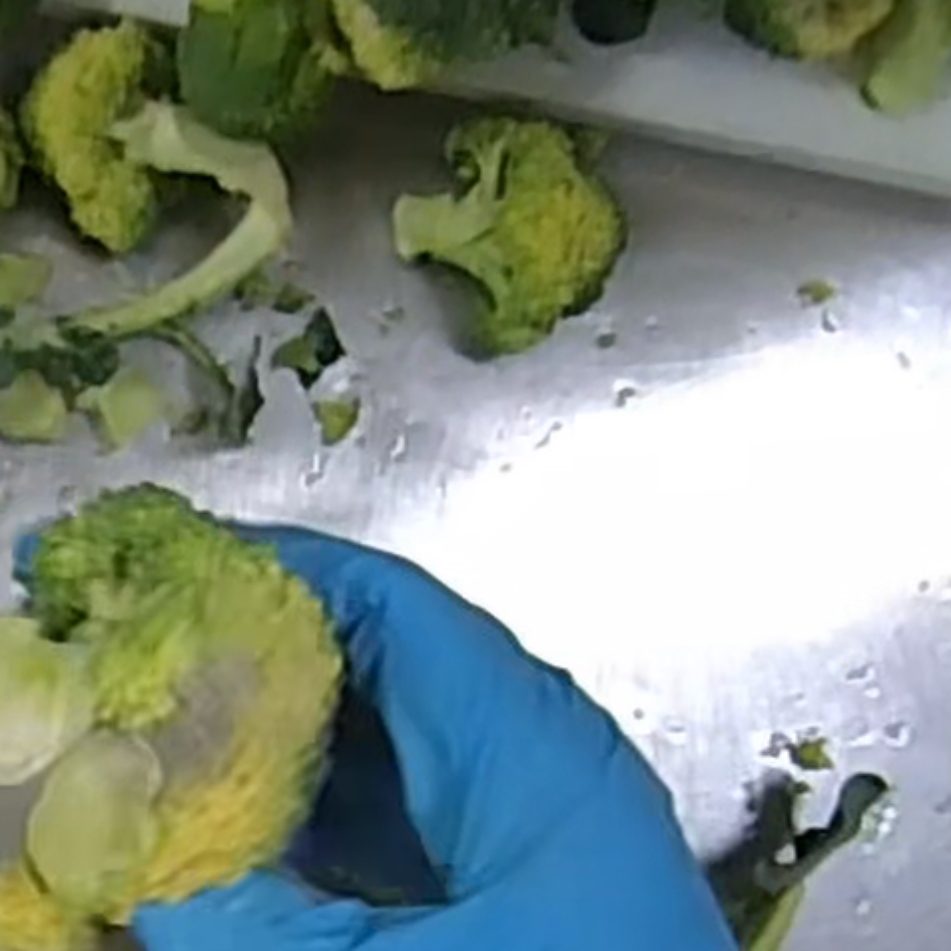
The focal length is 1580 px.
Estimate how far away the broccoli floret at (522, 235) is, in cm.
42.9
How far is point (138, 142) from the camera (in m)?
0.394
